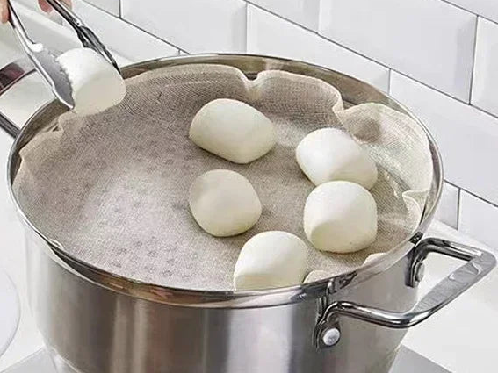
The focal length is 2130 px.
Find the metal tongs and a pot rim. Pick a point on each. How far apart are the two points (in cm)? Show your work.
Metal tongs: at (39, 48), depth ~ 146.7 cm
Pot rim: at (231, 296), depth ~ 129.3 cm
Offset in the image plane ~ 20.6 cm
Depth offset = 146.7 - 129.3 = 17.4 cm
Straight-line distance = sqrt(offset in the image plane**2 + depth offset**2) = sqrt(20.6**2 + 17.4**2) = 27.0 cm
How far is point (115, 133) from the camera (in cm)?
152.0
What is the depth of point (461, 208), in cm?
175.1
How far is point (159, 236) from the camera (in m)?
1.443
